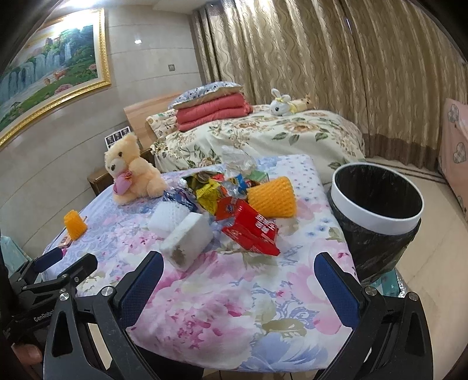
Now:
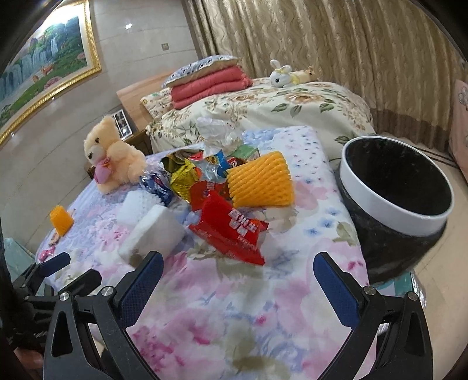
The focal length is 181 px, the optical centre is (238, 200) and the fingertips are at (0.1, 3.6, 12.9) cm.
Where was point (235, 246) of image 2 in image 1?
[260, 240]
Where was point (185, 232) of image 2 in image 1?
[213, 236]
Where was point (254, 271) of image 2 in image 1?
[271, 261]
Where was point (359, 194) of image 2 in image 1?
[345, 207]
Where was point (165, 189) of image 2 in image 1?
[190, 203]
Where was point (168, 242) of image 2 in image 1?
[201, 242]
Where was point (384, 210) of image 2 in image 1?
[364, 217]
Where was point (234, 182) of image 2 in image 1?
[253, 198]
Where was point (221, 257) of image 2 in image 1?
[245, 252]
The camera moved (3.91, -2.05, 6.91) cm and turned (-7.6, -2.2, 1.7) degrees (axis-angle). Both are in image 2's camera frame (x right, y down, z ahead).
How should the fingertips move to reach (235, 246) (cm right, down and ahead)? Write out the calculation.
In image 1: (260, 240)
Lens distortion: small
Without the rotation = (260, 240) rotated by (7.6, 2.2, -1.7) degrees = (267, 215)
Shift in x = 267 - 235 = 32 px
Pixels from centre = 267 - 238 = 29 px
Depth = (focal length × move right - pixels from centre × move ahead) / shift = (181 × 3.91 - 29 × 6.91) / 32 = (707.71 - 200.39) / 32 = 507.32 / 32 = 15.9 cm
Right of the camera = (x - centre x) × depth / focal length = (235 - 238) × 15.9 / 181 = -0.3 cm
Down from the camera = (y - centre y) × depth / focal length = (246 - 200) × 15.9 / 181 = 4.0 cm
Offset = (right, down, depth) - fingertips = (-0.3, 4.0, 15.9) - (0.1, 3.6, 12.9) = (-0.4, 0.4, 3.0) cm
Is that point where the fingertips would close? no
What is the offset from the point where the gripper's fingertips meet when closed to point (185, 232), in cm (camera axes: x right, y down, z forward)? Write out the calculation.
In image 1: (213, 236)
Lens distortion: small
Without the rotation = (213, 236) rotated by (7.6, 2.2, -1.7) degrees = (221, 212)
Shift in x = 221 - 185 = 36 px
Pixels from centre = 221 - 238 = -17 px
Depth = (focal length × move right - pixels from centre × move ahead) / shift = (181 × 3.91 - (-17) × 6.91) / 36 = (707.71 - (-117.47)) / 36 = 825.18 / 36 = 22.9 cm
Right of the camera ≈ -6.9 cm
Down from the camera ≈ 4.2 cm
Offset = (right, down, depth) - fingertips = (-6.9, 4.2, 22.9) - (0.1, 3.6, 12.9) = (-7.0, 0.6, 10.0) cm
Is that point where the fingertips would close? no
